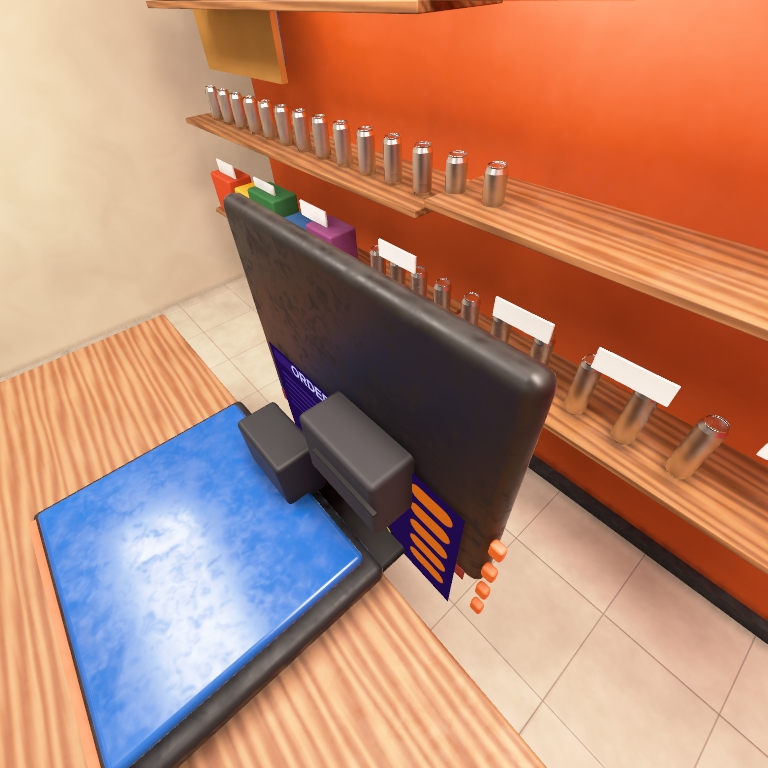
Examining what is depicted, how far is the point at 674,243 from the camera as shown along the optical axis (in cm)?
84.1

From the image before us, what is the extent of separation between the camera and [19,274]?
245.9cm

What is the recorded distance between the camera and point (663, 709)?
4.427 ft

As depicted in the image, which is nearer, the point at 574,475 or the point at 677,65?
the point at 677,65

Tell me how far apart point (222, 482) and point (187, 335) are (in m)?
2.18

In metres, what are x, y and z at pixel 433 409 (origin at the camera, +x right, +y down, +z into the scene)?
(0.067, 0.035, 0.550)

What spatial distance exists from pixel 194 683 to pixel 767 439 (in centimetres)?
156.1

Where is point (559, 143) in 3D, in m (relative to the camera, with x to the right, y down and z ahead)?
(0.517, -0.708, 1.194)

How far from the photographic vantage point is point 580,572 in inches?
65.46

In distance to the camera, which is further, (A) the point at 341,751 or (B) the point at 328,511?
(B) the point at 328,511

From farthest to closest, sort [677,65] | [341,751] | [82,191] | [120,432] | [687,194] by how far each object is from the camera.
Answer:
1. [82,191]
2. [120,432]
3. [687,194]
4. [677,65]
5. [341,751]

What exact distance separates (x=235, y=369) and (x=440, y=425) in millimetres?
2320

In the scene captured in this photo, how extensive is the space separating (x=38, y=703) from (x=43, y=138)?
2706mm

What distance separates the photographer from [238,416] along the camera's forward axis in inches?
47.70

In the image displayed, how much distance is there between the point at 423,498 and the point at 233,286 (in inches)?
121.87

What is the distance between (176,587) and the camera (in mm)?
876

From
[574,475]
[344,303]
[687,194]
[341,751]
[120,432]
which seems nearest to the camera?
[344,303]

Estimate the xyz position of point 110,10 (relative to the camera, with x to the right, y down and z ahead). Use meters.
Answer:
(-1.445, -1.973, 2.141)

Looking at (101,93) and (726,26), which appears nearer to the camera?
(726,26)

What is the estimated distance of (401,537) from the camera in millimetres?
950

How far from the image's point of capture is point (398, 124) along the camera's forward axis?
161.7cm

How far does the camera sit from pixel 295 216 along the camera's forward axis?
1795 millimetres

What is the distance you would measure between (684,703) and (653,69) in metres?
1.89
